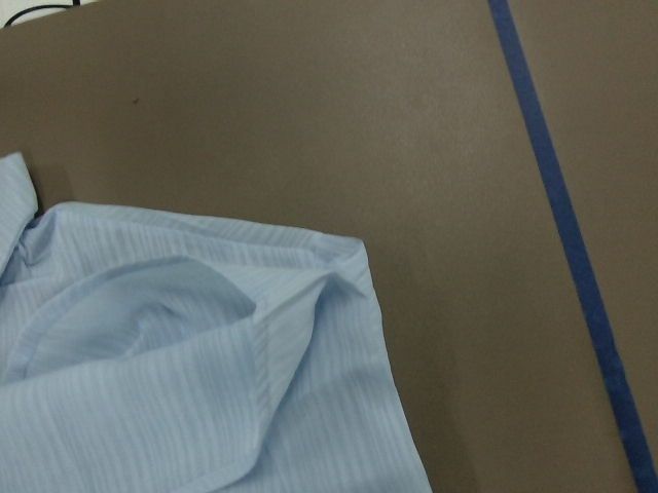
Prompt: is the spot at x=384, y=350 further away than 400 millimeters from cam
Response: No

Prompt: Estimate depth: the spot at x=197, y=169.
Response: 268 millimeters

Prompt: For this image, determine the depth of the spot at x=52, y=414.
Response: 246 millimeters

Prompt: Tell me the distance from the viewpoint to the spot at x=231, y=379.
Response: 236 millimeters

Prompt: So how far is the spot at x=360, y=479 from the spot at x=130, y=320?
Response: 141 millimeters

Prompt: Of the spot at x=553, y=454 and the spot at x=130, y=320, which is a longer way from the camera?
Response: The spot at x=130, y=320

